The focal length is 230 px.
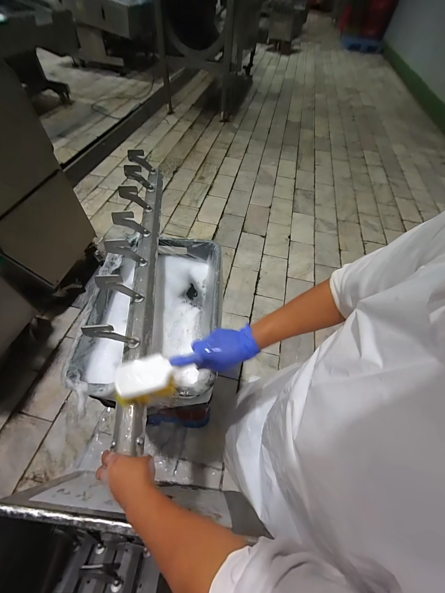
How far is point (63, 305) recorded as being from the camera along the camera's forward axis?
1.400 metres

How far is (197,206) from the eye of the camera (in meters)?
1.985

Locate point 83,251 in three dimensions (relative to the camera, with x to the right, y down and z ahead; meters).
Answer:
(-0.917, -0.300, 1.537)

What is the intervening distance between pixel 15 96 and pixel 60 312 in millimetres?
1015

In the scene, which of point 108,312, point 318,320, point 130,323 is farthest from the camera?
point 108,312

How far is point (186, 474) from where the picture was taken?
0.998 metres

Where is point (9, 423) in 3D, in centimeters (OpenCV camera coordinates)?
(-96.8, 57.1, 105.9)

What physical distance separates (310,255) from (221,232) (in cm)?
69.9

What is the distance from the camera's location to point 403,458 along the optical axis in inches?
6.39

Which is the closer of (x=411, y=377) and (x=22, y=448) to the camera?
(x=411, y=377)

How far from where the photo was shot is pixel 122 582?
23.62 inches

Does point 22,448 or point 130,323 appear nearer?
point 130,323

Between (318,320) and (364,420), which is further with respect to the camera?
(318,320)

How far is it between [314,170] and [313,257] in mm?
1269

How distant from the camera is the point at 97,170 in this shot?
2150 mm

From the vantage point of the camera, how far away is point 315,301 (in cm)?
41.5

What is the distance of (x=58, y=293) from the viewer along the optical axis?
4.384ft

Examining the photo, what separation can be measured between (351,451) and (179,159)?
2.675 metres

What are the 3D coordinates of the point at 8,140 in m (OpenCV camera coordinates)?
(-0.887, -0.648, 0.956)

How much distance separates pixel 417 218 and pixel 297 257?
4.292 feet

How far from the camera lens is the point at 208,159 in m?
2.331

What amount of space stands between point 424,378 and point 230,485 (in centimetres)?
111.2

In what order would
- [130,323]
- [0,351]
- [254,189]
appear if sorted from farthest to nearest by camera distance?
[254,189] → [0,351] → [130,323]
